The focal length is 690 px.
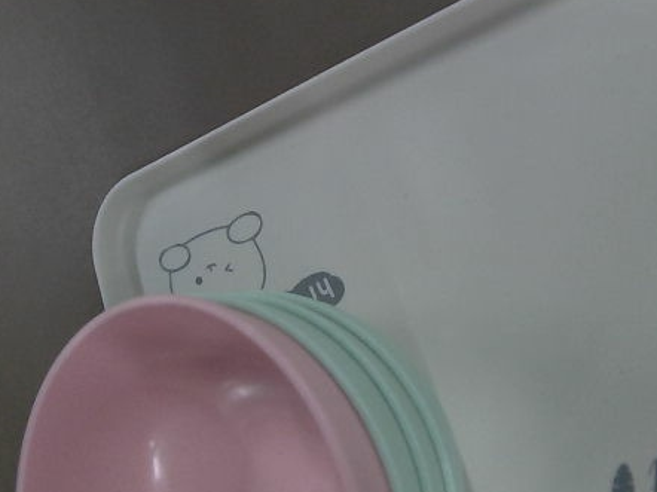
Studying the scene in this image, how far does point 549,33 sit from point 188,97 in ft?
0.53

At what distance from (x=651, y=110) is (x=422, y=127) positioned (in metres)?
0.08

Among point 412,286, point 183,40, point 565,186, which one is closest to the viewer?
point 565,186

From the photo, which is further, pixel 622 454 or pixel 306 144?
pixel 306 144

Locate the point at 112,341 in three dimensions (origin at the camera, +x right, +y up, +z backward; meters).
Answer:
(-0.070, -0.031, -0.224)

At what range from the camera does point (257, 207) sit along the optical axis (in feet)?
0.97

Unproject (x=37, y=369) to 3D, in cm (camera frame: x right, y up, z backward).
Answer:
(-15.4, -6.5, -36.4)

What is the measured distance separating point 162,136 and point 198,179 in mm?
31

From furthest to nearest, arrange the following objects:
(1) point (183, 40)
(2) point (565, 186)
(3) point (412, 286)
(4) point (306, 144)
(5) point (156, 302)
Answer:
(1) point (183, 40) → (4) point (306, 144) → (3) point (412, 286) → (2) point (565, 186) → (5) point (156, 302)

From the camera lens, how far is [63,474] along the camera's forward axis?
0.702ft

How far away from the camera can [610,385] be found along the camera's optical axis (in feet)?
0.76

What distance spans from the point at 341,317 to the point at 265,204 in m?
0.07

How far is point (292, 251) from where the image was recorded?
0.29 meters

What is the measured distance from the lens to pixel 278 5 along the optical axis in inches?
11.50

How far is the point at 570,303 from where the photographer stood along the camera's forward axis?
0.776 ft

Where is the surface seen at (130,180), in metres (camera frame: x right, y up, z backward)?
(-0.092, 0.030, -0.318)

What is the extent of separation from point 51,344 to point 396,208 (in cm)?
20.5

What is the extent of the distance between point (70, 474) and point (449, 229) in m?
0.15

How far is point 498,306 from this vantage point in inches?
9.76

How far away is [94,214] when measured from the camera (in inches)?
13.53

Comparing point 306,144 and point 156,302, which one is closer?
point 156,302

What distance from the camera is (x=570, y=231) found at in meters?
0.24

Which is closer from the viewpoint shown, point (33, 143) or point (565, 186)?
point (565, 186)
